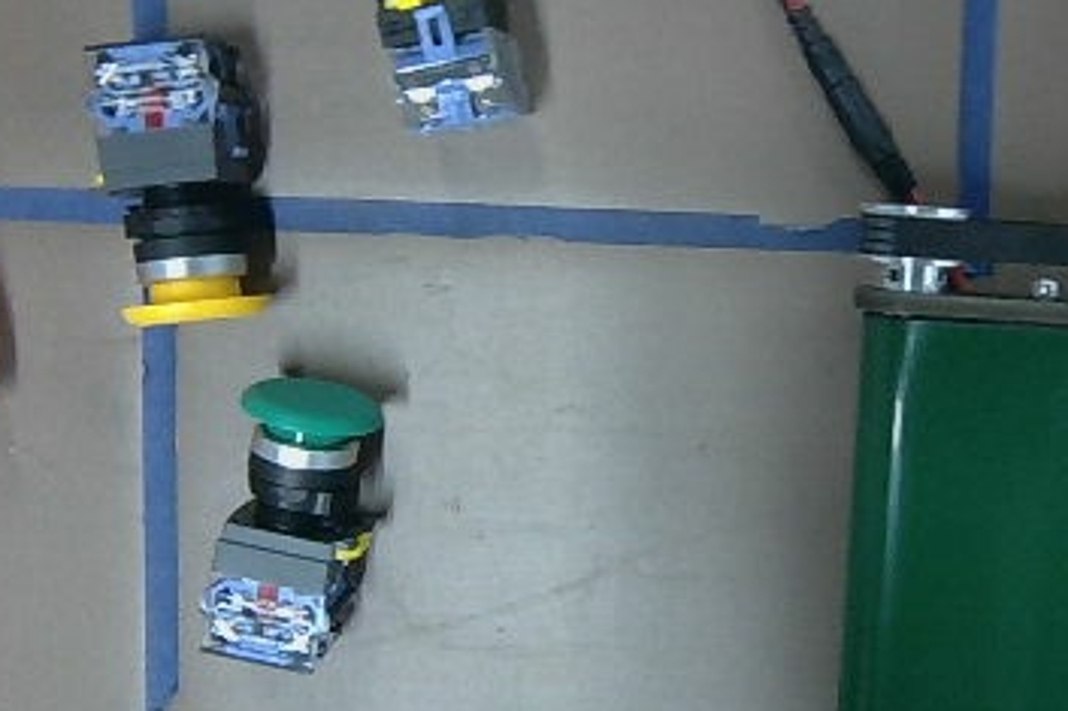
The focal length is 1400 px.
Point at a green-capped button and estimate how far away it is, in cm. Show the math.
Pixel: (307, 412)
Endpoints: (246, 412), (382, 412)
Apparent size = 382 - 246 = 136 px
Real size: about 3.7 cm
Depth = focal length * real size / apparent size = 1400 * 3.7 / 136 = 38.1 cm
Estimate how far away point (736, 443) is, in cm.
41.9
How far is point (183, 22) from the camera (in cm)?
40.6
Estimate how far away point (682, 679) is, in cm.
42.8
